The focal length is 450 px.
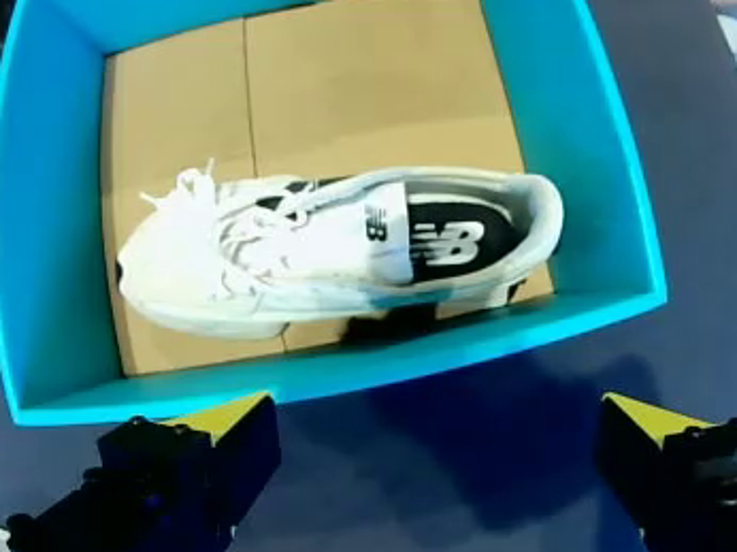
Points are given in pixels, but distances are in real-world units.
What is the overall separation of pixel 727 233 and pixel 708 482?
0.418 meters

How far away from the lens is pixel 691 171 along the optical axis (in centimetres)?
34.1

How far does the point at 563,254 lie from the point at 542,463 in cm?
17.5

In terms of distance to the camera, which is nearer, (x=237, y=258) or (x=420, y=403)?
(x=237, y=258)

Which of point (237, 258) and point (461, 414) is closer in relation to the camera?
point (237, 258)

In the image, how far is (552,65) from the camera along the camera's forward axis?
250 mm

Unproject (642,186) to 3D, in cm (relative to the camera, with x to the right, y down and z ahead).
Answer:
(14.0, -4.5, 19.7)

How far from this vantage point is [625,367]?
332mm

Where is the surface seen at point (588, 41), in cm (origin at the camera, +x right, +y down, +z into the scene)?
(12.0, -13.0, 20.3)

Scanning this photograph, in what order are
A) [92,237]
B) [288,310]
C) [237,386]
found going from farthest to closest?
1. [92,237]
2. [288,310]
3. [237,386]

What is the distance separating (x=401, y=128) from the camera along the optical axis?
336mm

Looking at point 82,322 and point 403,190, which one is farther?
point 82,322

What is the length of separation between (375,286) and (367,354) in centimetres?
3.8

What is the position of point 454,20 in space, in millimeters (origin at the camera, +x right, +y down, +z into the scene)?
(69, -221, 338)

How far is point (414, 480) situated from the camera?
1.079 ft

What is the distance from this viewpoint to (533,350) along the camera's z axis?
1.093 feet

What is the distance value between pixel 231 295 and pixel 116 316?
6.14 inches

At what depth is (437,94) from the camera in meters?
0.337

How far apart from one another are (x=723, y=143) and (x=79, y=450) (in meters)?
0.701

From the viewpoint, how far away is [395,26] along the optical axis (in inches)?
13.28

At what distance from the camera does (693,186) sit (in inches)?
13.40

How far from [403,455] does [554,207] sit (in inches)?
8.76

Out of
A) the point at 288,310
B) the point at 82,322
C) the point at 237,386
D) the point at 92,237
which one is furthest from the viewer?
the point at 92,237
